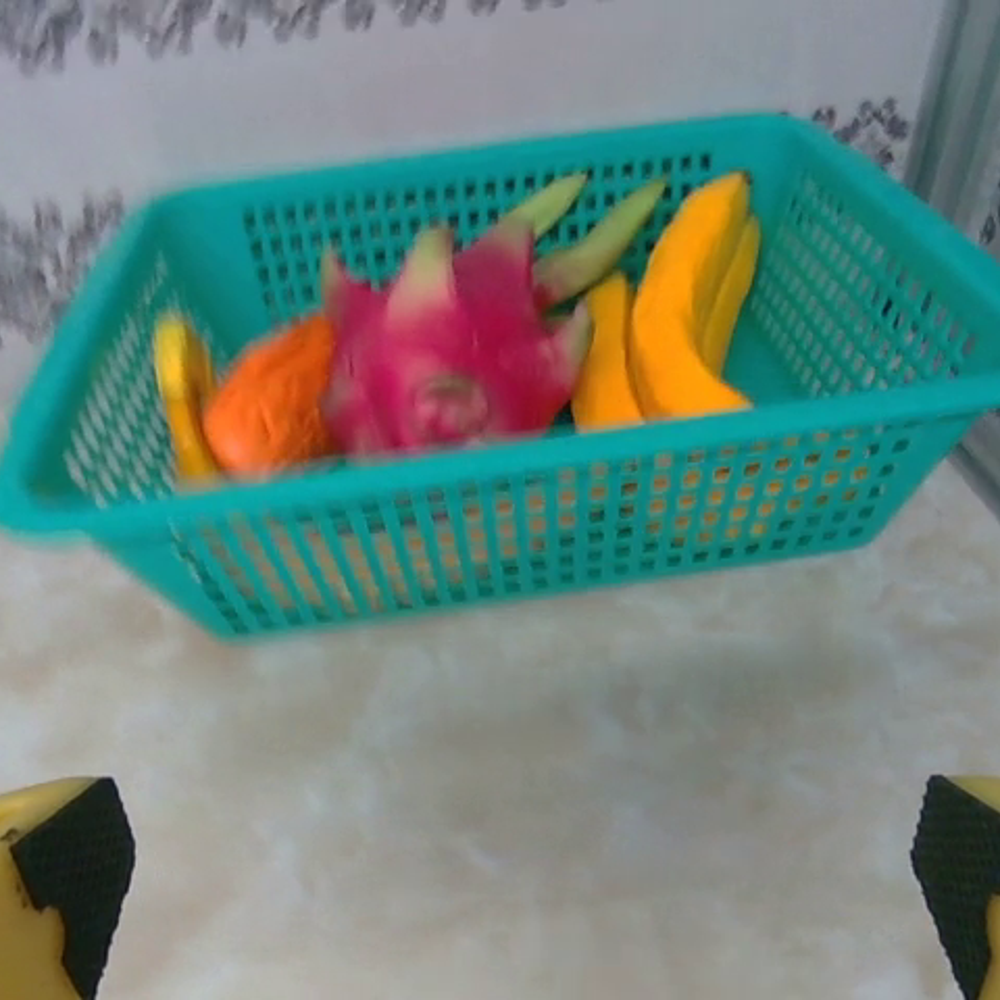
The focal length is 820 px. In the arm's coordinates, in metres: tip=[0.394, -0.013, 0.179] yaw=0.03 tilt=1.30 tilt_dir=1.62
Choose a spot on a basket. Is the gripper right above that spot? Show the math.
Basket: at (521, 542)
Where the gripper would land: below the image
Error right in the image ≈ -0.010 m
Error up in the image ≈ 0.164 m
Image right, in the arm's axes = (cos(yaw), sin(yaw)) = (cos(0.03), sin(0.03)) = (1.000, 0.030)
Image up, in the arm's axes = (-sin(yaw), cos(yaw)) = (-0.030, 1.000)
Move = error right * image right + error up * image up = -0.010 * (1.000, 0.030) + 0.164 * (-0.030, 1.000) = (-0.015, 0.164) m
New position = tip + move = (0.394, -0.013) + (-0.015, 0.164) = (0.379, 0.151) m
Distance to move = sqrt((-0.015)^2 + 0.164^2) = 0.165 m
Lined up (within 0.02 m)? 0.165 >= 0.02, so no
